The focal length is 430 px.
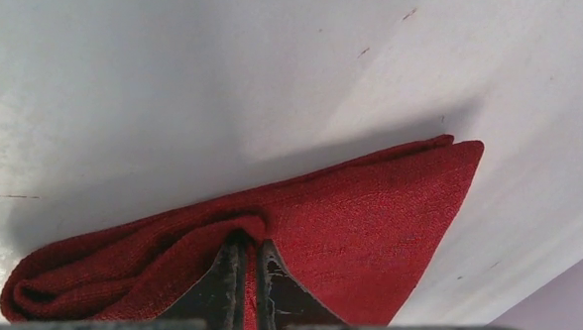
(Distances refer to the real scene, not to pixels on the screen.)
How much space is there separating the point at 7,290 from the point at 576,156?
0.985 feet

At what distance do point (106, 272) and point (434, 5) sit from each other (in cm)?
11.7

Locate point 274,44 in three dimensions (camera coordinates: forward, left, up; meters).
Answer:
(0.103, 0.004, 0.029)

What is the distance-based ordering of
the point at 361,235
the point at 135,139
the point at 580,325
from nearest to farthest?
the point at 135,139 < the point at 361,235 < the point at 580,325

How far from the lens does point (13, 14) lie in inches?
2.81

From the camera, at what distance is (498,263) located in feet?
1.276

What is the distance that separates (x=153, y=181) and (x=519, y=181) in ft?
0.728

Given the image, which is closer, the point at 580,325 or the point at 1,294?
the point at 1,294

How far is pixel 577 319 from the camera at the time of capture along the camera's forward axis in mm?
642

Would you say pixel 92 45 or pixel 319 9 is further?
pixel 319 9

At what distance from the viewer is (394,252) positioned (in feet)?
0.601

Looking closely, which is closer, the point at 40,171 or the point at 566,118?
the point at 40,171

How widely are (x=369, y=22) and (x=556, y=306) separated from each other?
0.716m

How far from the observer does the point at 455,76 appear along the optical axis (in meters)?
0.149

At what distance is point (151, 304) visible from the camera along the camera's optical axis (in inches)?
4.71

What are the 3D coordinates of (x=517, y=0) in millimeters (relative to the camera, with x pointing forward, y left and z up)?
(136, -67, 49)

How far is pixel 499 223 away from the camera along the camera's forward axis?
0.986 ft

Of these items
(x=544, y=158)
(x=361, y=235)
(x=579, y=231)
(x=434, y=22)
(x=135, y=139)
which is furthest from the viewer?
(x=579, y=231)

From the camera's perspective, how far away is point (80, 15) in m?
0.077

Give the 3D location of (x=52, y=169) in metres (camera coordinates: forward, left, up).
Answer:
(0.097, 0.057, -0.001)

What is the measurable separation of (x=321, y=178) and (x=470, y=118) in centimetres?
7.0

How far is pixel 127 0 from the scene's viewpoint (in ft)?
0.261

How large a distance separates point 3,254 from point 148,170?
0.149ft
